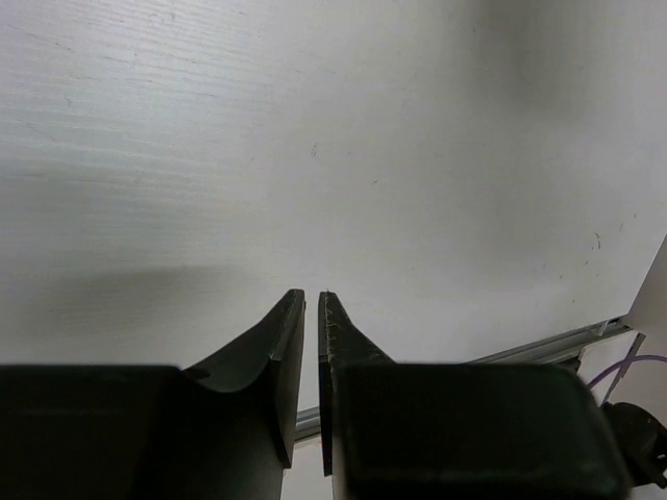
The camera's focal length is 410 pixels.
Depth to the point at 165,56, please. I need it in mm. Somewhere near 181 millimeters.
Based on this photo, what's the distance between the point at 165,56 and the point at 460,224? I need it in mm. About 250 millimeters, straight-line.
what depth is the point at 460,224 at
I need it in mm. 339 millimeters.
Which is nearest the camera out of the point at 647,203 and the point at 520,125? The point at 520,125, I think.
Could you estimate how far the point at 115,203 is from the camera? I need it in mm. 194 millimeters.
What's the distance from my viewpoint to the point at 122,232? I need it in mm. Depth: 201 millimeters.
